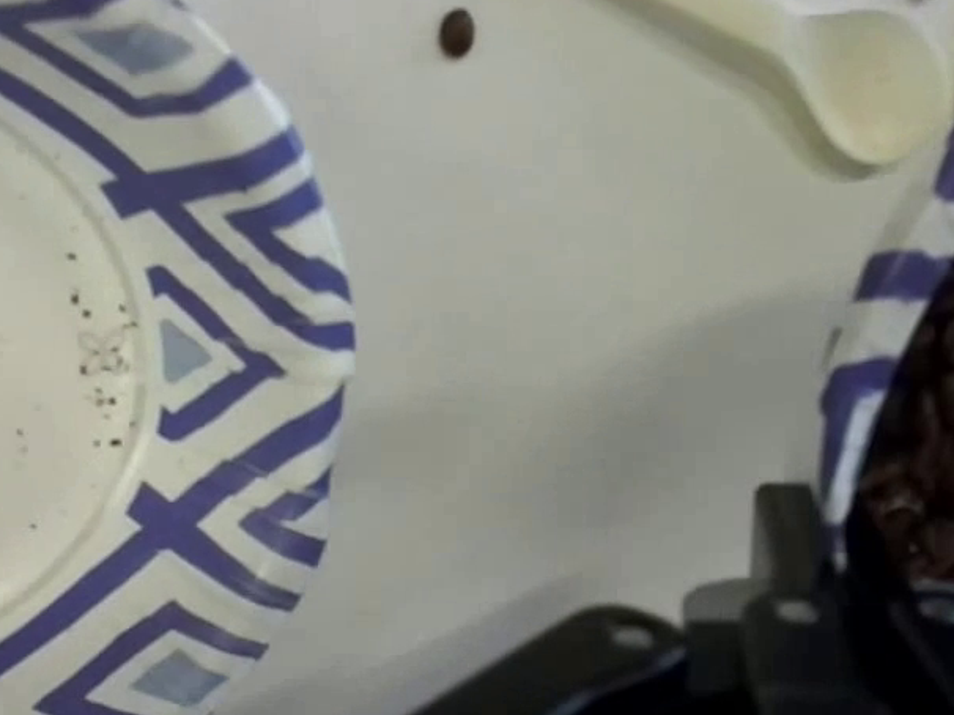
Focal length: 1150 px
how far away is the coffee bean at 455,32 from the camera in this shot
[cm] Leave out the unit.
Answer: 22.4
